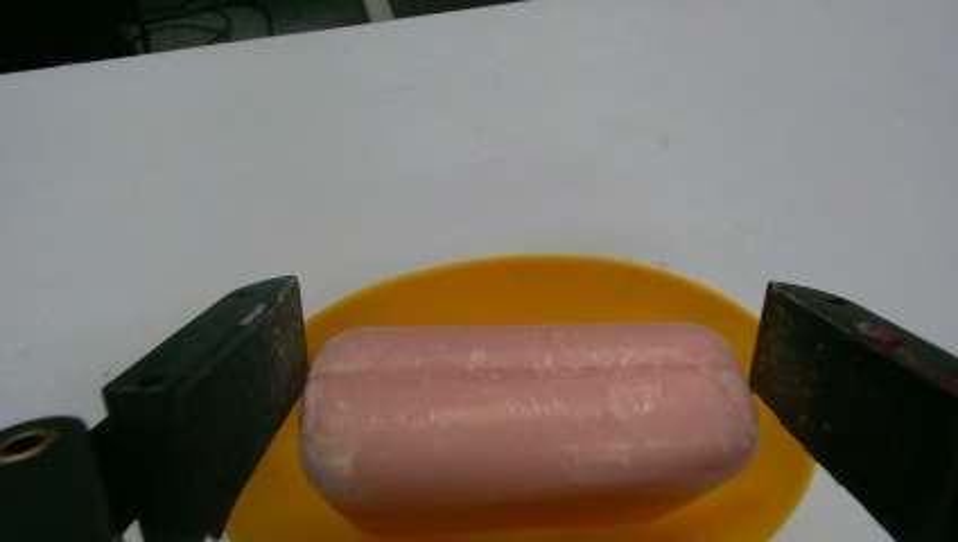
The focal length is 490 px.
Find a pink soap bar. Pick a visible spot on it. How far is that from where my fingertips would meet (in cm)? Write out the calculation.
Where the fingertips would meet: at (521, 303), depth ≈ 11.4 cm
Pink soap bar: at (498, 425), depth ≈ 7.7 cm
Forward = object depth - fingertip depth = 7.7 - 11.4 = -3.7 cm
Right of the fingertips ≈ -0.7 cm
Down from the fingertips ≈ 1.7 cm
Distance = sqrt(forward^2 + right^2 + down^2) = sqrt((-3.7)^2 + (-0.7)^2 + 1.7^2) = 4.1 cm
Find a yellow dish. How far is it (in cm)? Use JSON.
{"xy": [516, 287], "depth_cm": 12.5}
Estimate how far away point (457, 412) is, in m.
0.078
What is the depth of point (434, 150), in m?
0.216
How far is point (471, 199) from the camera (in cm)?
20.3
